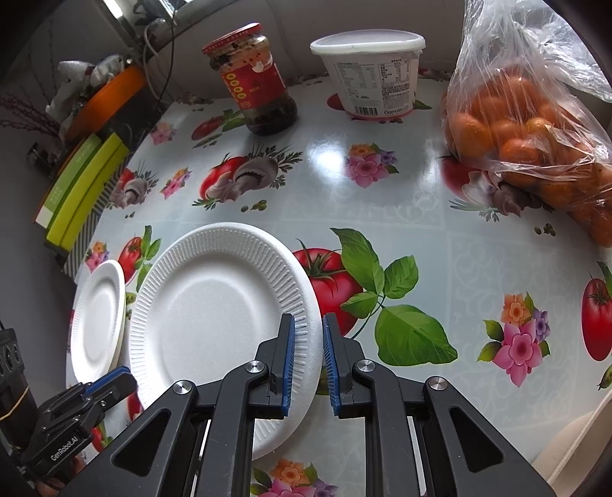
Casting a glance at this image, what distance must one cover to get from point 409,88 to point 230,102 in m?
0.341

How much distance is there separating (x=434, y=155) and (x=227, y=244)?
0.186 m

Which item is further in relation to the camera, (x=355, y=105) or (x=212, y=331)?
(x=355, y=105)

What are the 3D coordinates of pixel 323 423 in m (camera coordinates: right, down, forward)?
(0.010, 0.094, 0.111)

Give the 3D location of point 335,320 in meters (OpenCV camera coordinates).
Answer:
(0.015, 0.030, 0.113)

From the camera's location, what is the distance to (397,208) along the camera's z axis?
156 mm

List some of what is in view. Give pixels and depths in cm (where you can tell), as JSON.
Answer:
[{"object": "plate", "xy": [214, 321], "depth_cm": 15.5}, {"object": "flowered tablecloth", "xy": [421, 213], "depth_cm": 14.8}, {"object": "glass jar", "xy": [254, 80]}, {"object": "white tub", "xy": [373, 76], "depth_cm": 15.9}]

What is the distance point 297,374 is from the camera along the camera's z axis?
0.376ft

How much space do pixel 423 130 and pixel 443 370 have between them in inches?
8.25

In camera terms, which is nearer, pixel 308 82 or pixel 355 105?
pixel 355 105

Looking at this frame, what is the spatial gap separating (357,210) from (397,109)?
5.36 inches

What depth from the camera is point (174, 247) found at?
17.7 cm

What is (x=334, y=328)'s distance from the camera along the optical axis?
0.346ft

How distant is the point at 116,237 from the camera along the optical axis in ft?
0.917

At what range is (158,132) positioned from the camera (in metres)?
0.331

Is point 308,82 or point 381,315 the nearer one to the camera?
point 381,315

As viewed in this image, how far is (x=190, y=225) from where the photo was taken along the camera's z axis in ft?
0.717

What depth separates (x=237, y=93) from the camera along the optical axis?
0.199 m
